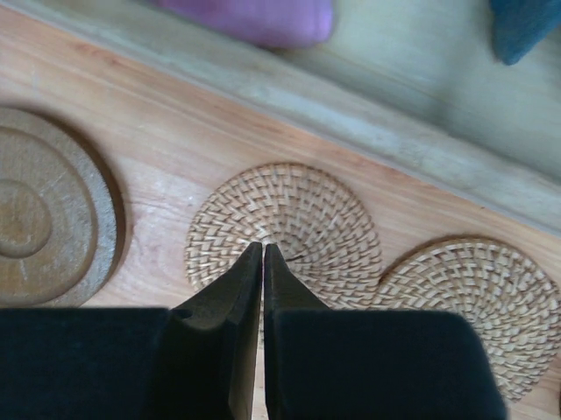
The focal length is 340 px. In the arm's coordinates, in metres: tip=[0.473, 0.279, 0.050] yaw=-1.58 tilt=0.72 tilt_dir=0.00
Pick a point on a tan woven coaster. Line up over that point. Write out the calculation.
Tan woven coaster: at (293, 206)
Spot straight below the gripper: (265, 239)
Offset right in the picture: about 0.014 m
Offset up in the picture: about 0.017 m
Picture right, in the arm's axes = (cos(yaw), sin(yaw)) = (cos(-1.58), sin(-1.58)) = (-0.009, -1.000)
Picture up, in the arm's axes = (-sin(yaw), cos(yaw)) = (1.000, -0.009)
Move = offset right * picture right + offset up * picture up = 0.014 * (-0.009, -1.000) + 0.017 * (1.000, -0.009) = (0.017, -0.014) m
Goal = tip + move = (0.473, 0.279) + (0.017, -0.014) = (0.490, 0.265) m
Length of the move = sqrt(0.017^2 + (-0.014)^2) = 0.022 m
Lined up before moving (within 0.02 m)? 0.022 >= 0.02, so no
